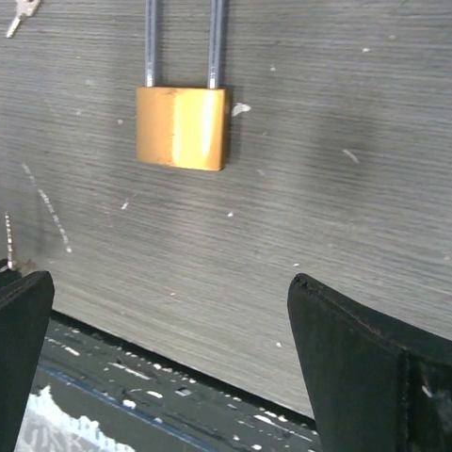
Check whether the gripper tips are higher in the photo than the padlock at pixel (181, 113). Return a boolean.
False.
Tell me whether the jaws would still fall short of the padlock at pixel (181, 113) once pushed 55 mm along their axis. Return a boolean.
true
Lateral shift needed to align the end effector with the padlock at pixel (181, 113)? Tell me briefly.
Something like 7 mm to the right.
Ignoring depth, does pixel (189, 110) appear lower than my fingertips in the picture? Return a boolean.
False.
